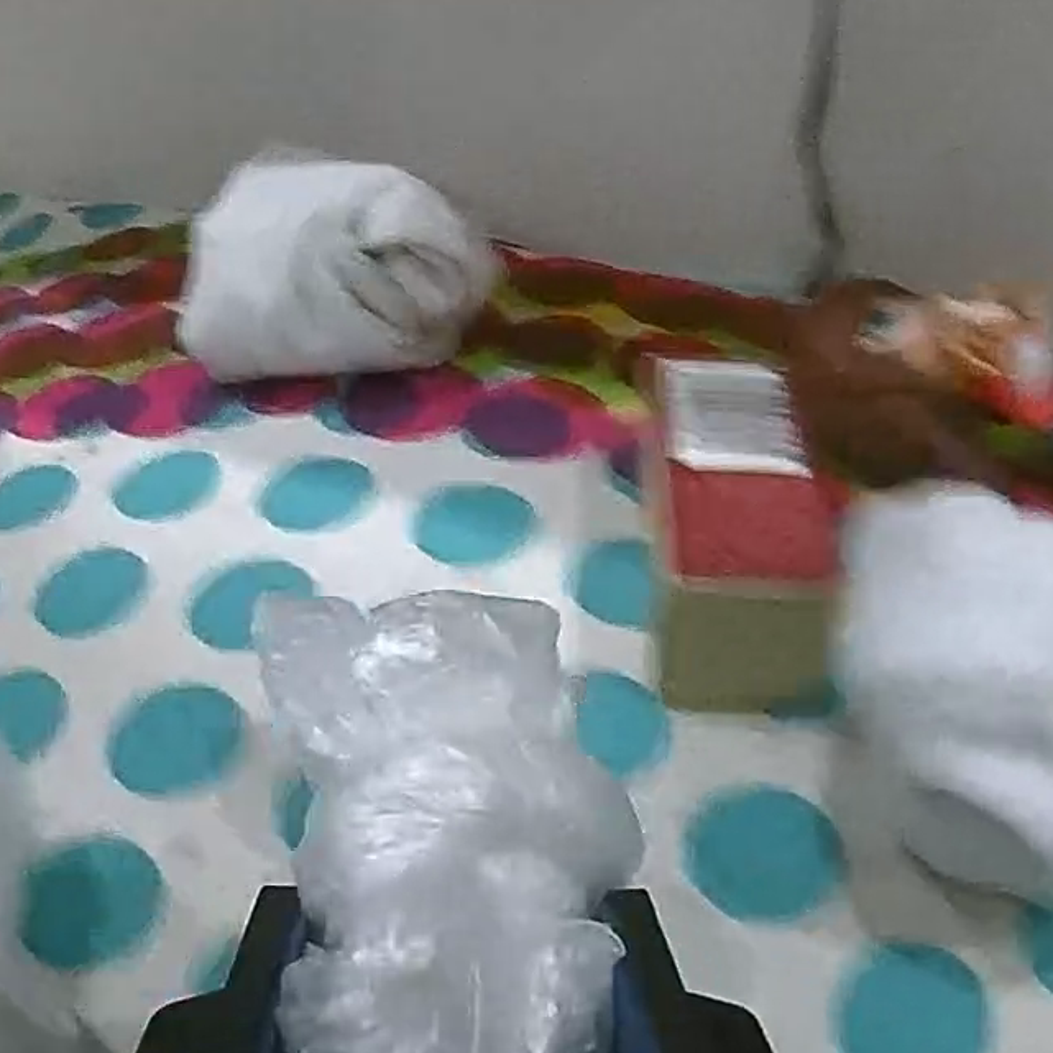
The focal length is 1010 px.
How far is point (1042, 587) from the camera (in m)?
0.101
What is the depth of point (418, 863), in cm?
10.0
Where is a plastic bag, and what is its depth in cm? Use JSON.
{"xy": [459, 853], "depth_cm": 10.1}
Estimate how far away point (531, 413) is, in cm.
22.0
